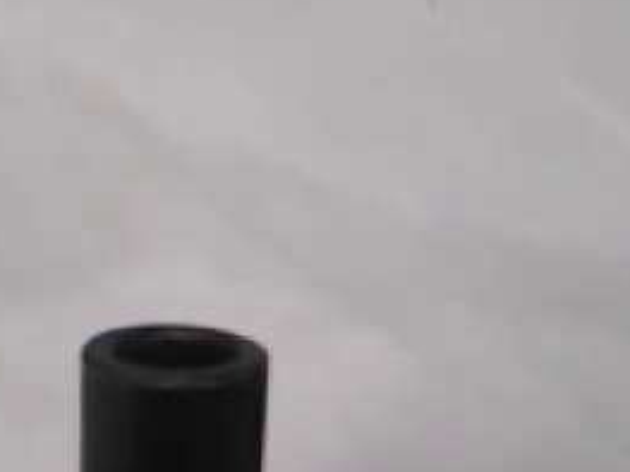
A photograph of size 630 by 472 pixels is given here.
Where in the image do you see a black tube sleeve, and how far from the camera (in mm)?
[173, 466], 105 mm

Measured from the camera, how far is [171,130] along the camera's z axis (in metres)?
0.444

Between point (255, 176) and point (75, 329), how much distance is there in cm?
13.7

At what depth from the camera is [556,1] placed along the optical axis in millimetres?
701

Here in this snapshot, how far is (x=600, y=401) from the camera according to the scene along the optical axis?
0.434 metres

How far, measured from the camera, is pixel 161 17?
519 millimetres

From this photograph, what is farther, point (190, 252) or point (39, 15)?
point (39, 15)

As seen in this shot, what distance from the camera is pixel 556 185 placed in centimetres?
57.5

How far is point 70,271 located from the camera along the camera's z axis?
0.347m

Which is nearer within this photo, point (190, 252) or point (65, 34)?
point (190, 252)

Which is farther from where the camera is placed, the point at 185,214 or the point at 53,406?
the point at 185,214

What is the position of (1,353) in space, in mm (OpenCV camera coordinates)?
(-83, 31, 304)

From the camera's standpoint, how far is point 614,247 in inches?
21.59

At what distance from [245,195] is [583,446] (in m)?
0.144

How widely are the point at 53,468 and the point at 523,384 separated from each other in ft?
0.628

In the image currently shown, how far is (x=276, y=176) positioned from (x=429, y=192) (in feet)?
0.265

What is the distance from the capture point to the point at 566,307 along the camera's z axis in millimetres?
480

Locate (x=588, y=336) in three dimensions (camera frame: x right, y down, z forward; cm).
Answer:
(10.3, 3.9, 47.0)
